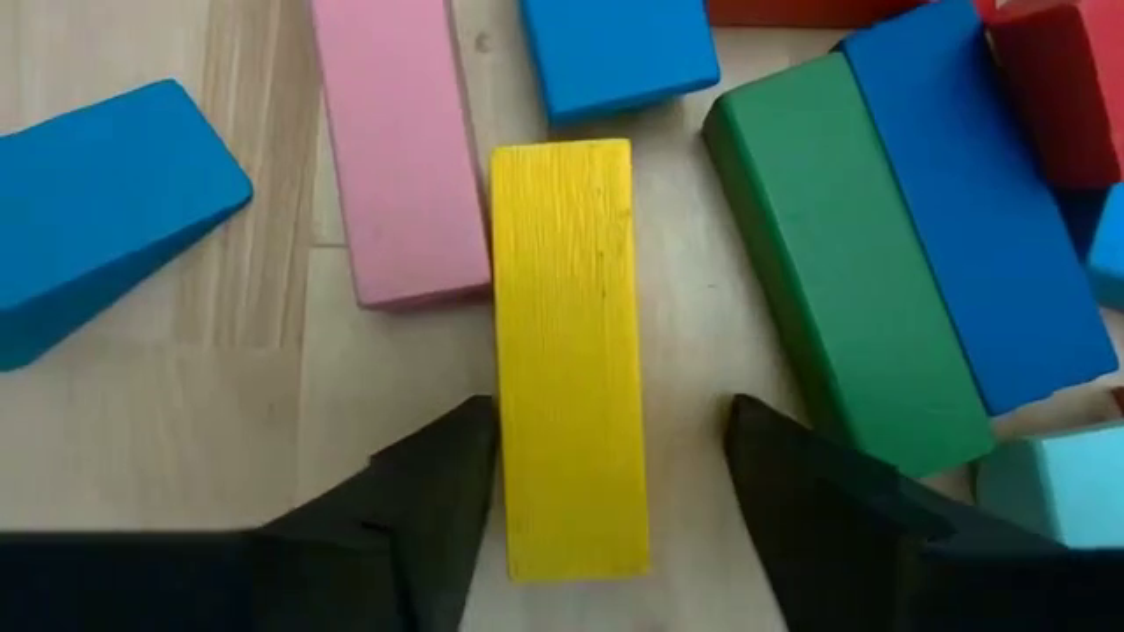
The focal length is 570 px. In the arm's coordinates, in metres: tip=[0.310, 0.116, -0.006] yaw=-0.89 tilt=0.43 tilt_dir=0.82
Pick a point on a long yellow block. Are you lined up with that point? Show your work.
Long yellow block: pixel (562, 353)
Spot straight below the gripper: (620, 415)
Error right in the image ≈ -0.010 m
Error up in the image ≈ 0.012 m
Image right, in the arm's axes = (cos(yaw), sin(yaw)) = (cos(-0.89), sin(-0.89)) = (0.629, -0.777)
Image up, in the arm's axes = (-sin(yaw), cos(yaw)) = (0.777, 0.629)
Move = error right × image right + error up × image up = -0.010 × (0.629, -0.777) + 0.012 × (0.777, 0.629) = (0.003, 0.015) m
Goal = tip + move = (0.310, 0.116) + (0.003, 0.015) = (0.313, 0.131) m
Length of the move = √(0.003² + 0.015²) = 0.015 m
Lined up (within 0.02 m)? 0.015 < 0.02, so yes
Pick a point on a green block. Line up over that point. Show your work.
Green block: pixel (843, 299)
Spot straight below the gripper: (620, 415)
Error right in the image ≈ 0.039 m
Error up in the image ≈ 0.021 m
Image right, in the arm's axes = (cos(yaw), sin(yaw)) = (cos(-0.89), sin(-0.89)) = (0.629, -0.777)
Image up, in the arm's axes = (-sin(yaw), cos(yaw)) = (0.777, 0.629)
Move = error right × image right + error up × image up = 0.039 × (0.629, -0.777) + 0.021 × (0.777, 0.629) = (0.041, -0.017) m
Goal = tip + move = (0.310, 0.116) + (0.041, -0.017) = (0.351, 0.099) m
Length of the move = √(0.041² + (-0.017)²) = 0.044 m
Already lined up (within 0.02 m)? 0.044 ≥ 0.02, so no
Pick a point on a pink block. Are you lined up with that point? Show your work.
Pink block: pixel (401, 148)
Spot straight below the gripper: (620, 415)
Error right in the image ≈ -0.040 m
Error up in the image ≈ 0.049 m
Image right, in the arm's axes = (cos(yaw), sin(yaw)) = (cos(-0.89), sin(-0.89)) = (0.629, -0.777)
Image up, in the arm's axes = (-sin(yaw), cos(yaw)) = (0.777, 0.629)
Move = error right × image right + error up × image up = -0.040 × (0.629, -0.777) + 0.049 × (0.777, 0.629) = (0.013, 0.062) m
Goal = tip + move = (0.310, 0.116) + (0.013, 0.062) = (0.323, 0.178) m
Length of the move = √(0.013² + 0.062²) = 0.063 m
Lined up (within 0.02 m)? 0.063 ≥ 0.02, so no
